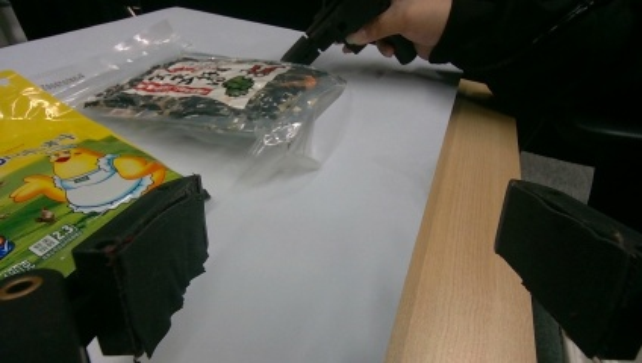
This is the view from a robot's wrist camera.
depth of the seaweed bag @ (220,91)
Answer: The seaweed bag @ (220,91) sits about 0.277 meters away.
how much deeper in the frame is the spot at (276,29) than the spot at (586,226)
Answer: Approximately 0.449 meters.
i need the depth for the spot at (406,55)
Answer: 0.368 meters from the camera.
